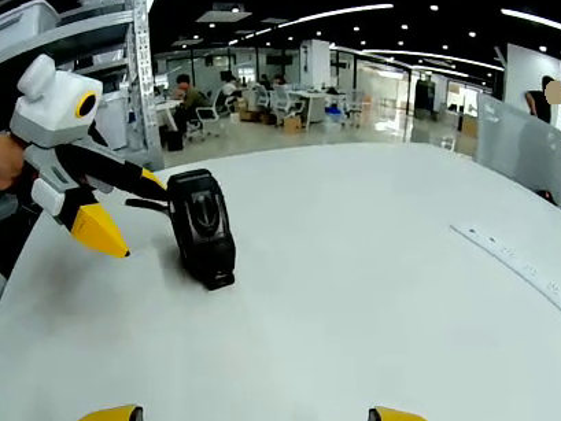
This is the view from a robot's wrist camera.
Prompt: Need the closer of the spot at [137, 316] and the spot at [259, 113] to the camera.
Response: the spot at [137, 316]

Prompt: From where this photo was taken, how far away is the tape measure at [202, 226]?
Response: 0.237 m

Prompt: Give an estimate of the distance between the spot at [137, 316] and the tape measure at [202, 226].
Response: 0.093 m

Prompt: Is the spot at [37, 301] more in the foreground than the spot at [406, 88]? Write 1 for yes and 0 for no.
Response: 1

Prompt: Is the spot at [7, 295] at a shallower depth than the spot at [339, 111]? Write 1 for yes and 0 for no.
Response: 1

